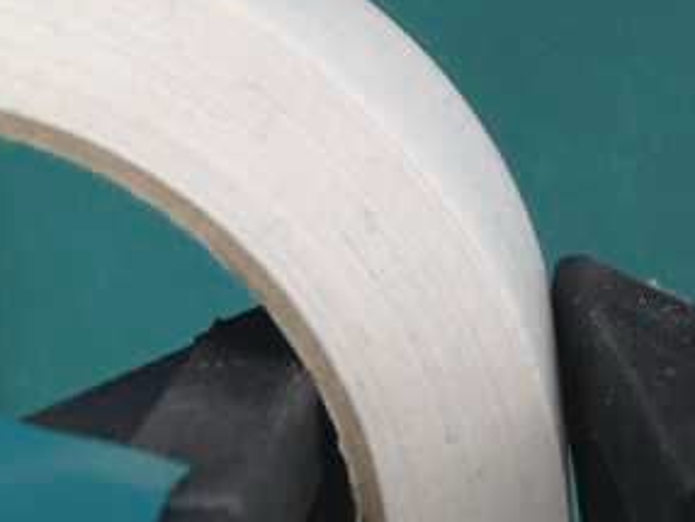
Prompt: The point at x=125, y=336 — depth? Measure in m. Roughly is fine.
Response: 0.31 m

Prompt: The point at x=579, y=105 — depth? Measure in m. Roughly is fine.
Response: 0.30 m

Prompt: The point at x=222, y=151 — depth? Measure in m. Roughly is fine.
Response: 0.11 m

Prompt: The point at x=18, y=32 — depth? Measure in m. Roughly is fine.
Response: 0.11 m

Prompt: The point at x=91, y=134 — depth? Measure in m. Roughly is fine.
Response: 0.11 m

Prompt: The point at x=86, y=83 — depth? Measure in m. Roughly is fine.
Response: 0.11 m

